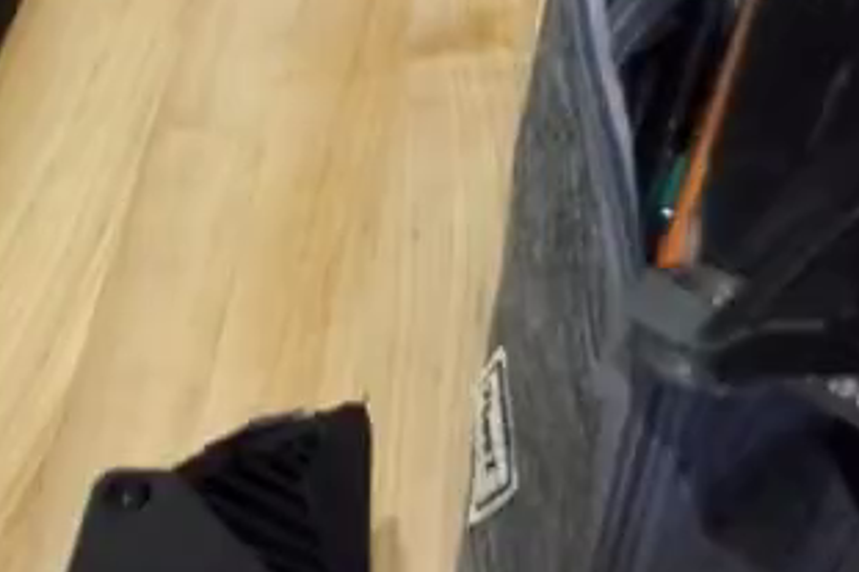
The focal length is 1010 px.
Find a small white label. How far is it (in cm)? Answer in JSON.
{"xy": [495, 429], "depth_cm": 22.8}
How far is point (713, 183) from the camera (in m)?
0.153
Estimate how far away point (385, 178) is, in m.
0.332
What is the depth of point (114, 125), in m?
0.374
